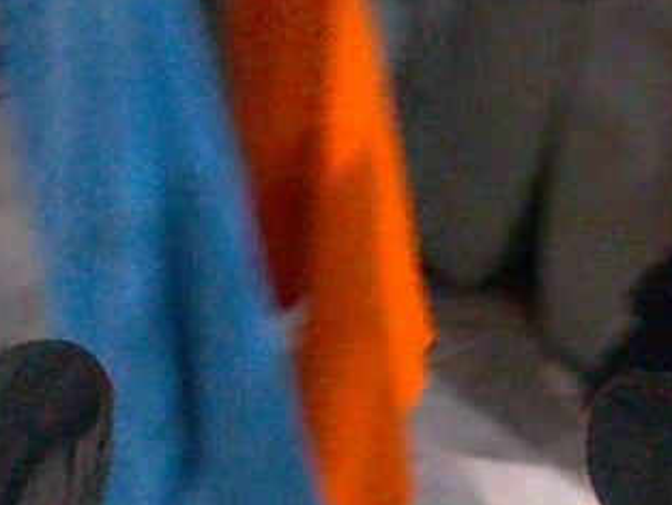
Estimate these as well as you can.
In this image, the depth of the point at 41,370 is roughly 8.5cm.
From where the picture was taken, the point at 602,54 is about 87.8cm away.
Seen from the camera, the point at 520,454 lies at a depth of 98.5cm.
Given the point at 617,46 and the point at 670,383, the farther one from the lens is the point at 617,46.
